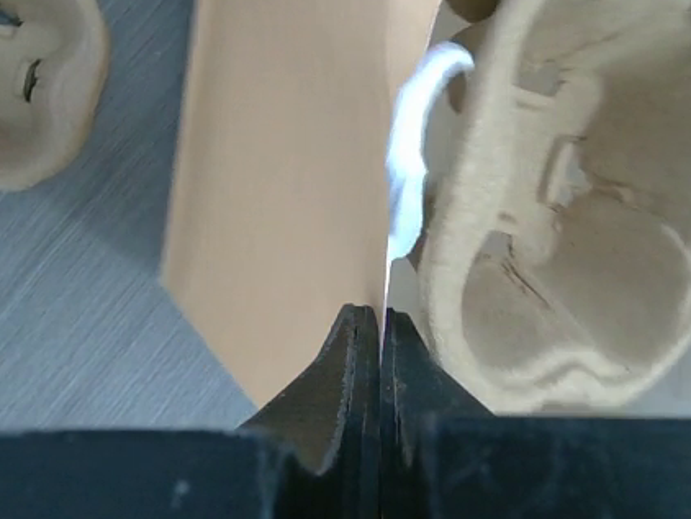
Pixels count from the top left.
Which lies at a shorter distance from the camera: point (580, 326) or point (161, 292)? It's point (580, 326).
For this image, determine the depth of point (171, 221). Roughly 34.8 centimeters.
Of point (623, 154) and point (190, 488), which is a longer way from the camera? I think point (623, 154).
